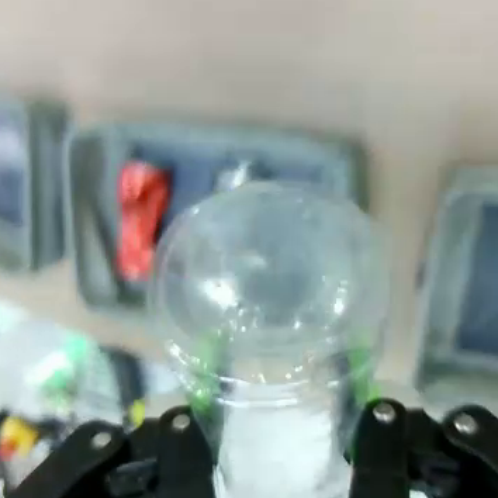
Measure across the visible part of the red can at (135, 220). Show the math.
Physical size ≈ 4.6 cm
Edge pixels: (120, 220), (162, 222)
Size in pixels = √((162 - 120)² + (222 - 220)²) = 42 px
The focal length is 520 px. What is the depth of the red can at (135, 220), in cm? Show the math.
Distance from the camera = focal length · physical size / size in pixels = 520 · 4.6 / 42 = 57.0 cm
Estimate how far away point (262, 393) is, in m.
0.10
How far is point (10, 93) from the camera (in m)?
0.62
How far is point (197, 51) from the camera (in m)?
0.52
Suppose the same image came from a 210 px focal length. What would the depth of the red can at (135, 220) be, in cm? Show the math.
Distance from the camera = focal length · physical size / size in pixels = 210 · 4.6 / 42 = 23.0 cm
